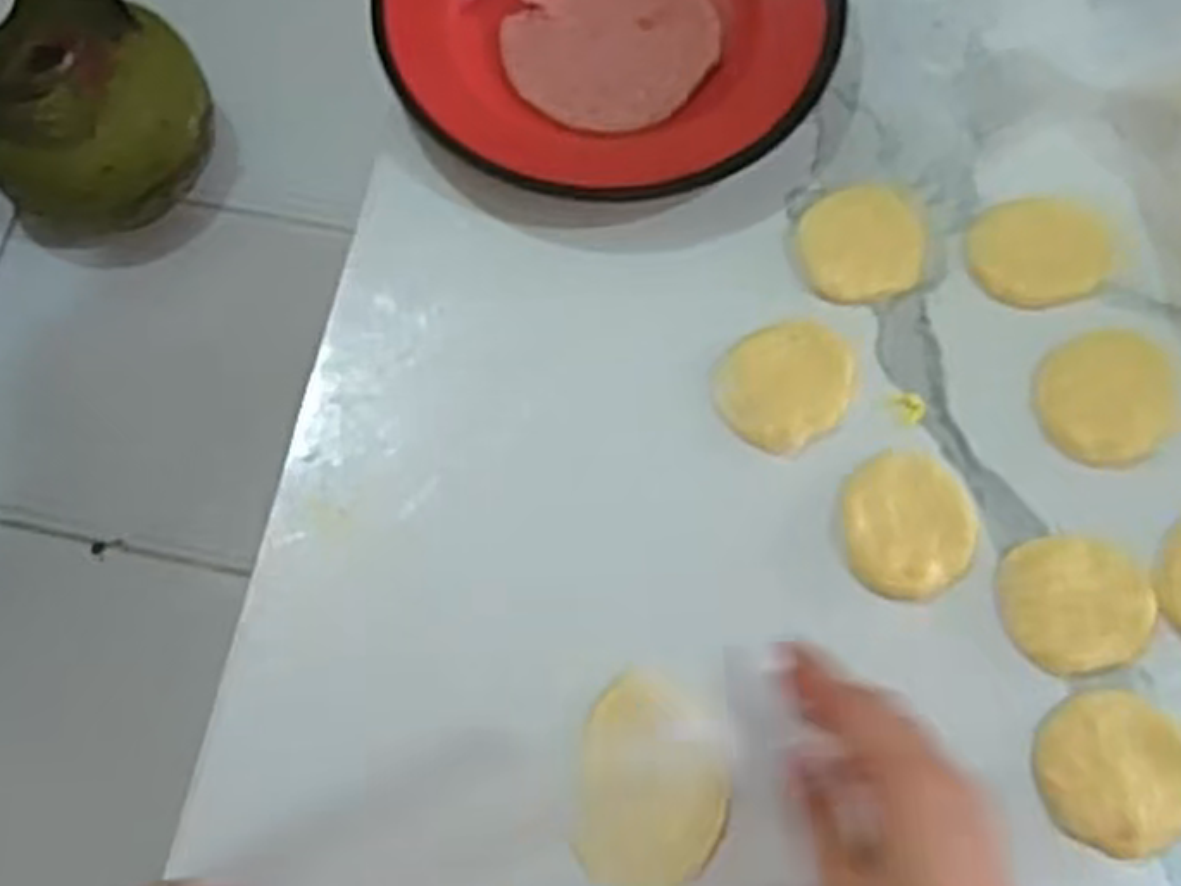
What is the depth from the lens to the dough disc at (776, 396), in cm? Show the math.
Opposite edges: (712, 387), (856, 387)
Real size across the view ≈ 6.0 cm
Size in the image = 856 − 712 = 144 px
Focal length ≈ 1310 px
Distance = focal length × real size / size in the image = 1310 × 6.0 / 144 = 54.6 cm
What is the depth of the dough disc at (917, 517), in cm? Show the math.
Opposite edges: (908, 449), (908, 602)
Real size across the view ≈ 6.0 cm
Size in the image = 602 − 449 = 153 px
Distance = focal length × real size / size in the image = 1310 × 6.0 / 153 = 51.4 cm
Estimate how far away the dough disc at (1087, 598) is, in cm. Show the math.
Opposite edges: (997, 606), (1158, 606)
Real size across the view ≈ 6.2 cm
Size in the image = 1158 − 997 = 161 px
Distance = focal length × real size / size in the image = 1310 × 6.2 / 161 = 50.4 cm
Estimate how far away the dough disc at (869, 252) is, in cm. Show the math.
Opposite edges: (793, 245), (928, 245)
Real size across the view ≈ 5.9 cm
Size in the image = 928 − 793 = 135 px
Distance = focal length × real size / size in the image = 1310 × 5.9 / 135 = 57.3 cm
